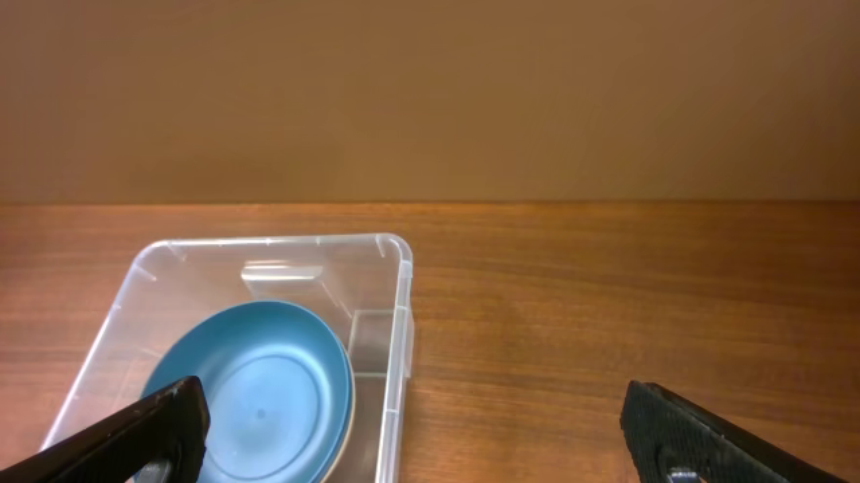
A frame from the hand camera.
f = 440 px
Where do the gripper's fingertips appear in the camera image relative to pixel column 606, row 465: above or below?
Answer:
above
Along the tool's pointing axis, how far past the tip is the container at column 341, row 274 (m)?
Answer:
0.310m
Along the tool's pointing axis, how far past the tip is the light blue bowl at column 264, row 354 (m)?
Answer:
0.284m
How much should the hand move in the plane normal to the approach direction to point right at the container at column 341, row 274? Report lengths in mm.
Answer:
86mm to the left; 141mm down
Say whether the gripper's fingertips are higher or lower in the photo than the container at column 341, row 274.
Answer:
lower
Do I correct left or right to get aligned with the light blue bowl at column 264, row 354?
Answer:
left
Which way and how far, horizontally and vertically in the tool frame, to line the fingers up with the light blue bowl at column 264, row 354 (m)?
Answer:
0.168m to the left; 0.222m down
